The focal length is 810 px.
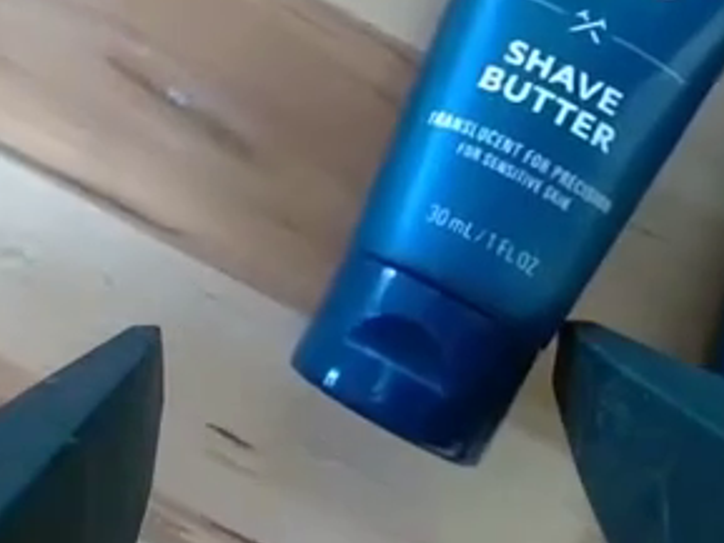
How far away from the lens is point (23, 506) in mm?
62

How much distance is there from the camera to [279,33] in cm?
12.1

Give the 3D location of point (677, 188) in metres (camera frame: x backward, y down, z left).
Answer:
(-0.129, -0.013, -0.049)

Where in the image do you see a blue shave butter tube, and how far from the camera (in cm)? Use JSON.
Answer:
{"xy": [567, 78], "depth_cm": 10.4}

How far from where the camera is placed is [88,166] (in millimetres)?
120

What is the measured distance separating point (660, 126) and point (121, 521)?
0.082 meters

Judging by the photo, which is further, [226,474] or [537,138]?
[226,474]

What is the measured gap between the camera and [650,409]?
8.6 cm

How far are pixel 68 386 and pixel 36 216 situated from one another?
4.9cm

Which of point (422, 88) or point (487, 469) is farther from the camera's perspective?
point (487, 469)

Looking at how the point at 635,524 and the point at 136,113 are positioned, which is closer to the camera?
the point at 635,524

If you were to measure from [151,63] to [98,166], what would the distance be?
0.058ft

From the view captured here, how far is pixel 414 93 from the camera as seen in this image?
0.374 feet

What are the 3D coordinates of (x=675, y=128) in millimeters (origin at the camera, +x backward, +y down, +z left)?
(-110, -19, -41)

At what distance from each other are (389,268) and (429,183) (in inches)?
0.48

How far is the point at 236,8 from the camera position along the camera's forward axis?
11.9 cm

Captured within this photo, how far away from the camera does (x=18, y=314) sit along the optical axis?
0.401 ft

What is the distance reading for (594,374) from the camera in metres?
0.098
